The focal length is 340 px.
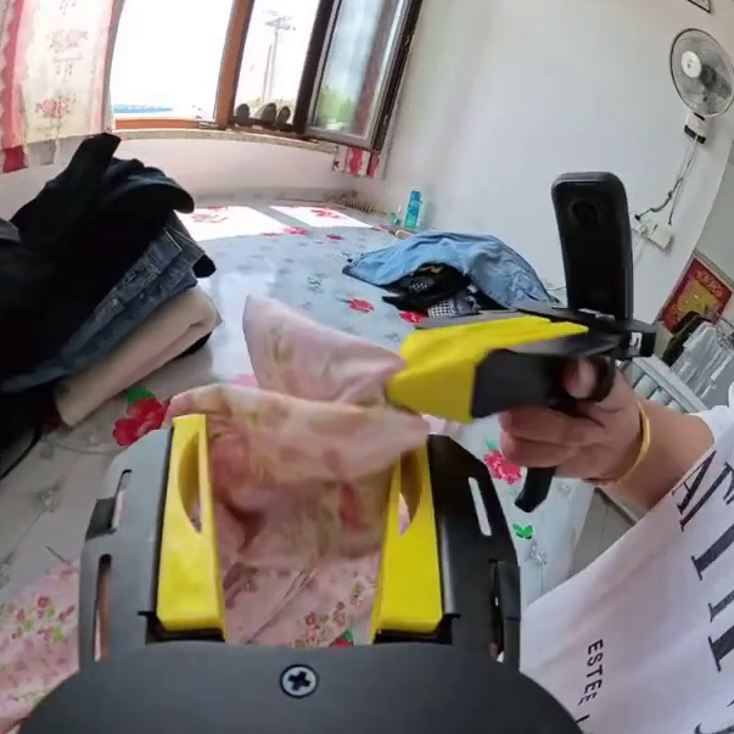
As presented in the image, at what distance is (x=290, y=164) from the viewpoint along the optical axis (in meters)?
1.771

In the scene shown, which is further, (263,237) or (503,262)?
(263,237)

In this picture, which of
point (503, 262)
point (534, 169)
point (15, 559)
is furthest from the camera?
point (534, 169)

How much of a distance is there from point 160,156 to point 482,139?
1.661 meters

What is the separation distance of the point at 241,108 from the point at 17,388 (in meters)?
2.001

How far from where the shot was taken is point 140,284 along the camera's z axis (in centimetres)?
37.1

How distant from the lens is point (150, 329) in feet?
1.356

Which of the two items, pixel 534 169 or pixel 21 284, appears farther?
pixel 534 169

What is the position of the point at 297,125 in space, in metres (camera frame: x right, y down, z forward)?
(-0.369, -1.543, 1.872)

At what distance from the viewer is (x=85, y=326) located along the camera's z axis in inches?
13.40

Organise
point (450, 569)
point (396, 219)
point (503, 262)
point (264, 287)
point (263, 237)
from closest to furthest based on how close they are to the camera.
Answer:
point (450, 569)
point (264, 287)
point (503, 262)
point (263, 237)
point (396, 219)

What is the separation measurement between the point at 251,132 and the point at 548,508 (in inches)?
83.65

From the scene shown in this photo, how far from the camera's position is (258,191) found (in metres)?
1.713

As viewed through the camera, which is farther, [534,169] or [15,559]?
[534,169]

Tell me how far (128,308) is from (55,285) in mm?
103

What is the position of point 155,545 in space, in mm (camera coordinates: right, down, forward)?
(-47, 39, 59)

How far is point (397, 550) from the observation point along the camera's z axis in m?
0.072

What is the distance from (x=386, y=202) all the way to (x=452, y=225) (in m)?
0.473

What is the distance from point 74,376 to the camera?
358 mm

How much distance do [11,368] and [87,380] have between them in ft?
0.363

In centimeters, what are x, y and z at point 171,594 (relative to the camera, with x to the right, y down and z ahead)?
(-3.9, 4.6, 5.1)

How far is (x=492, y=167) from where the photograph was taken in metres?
1.726

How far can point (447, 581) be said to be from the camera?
66 millimetres
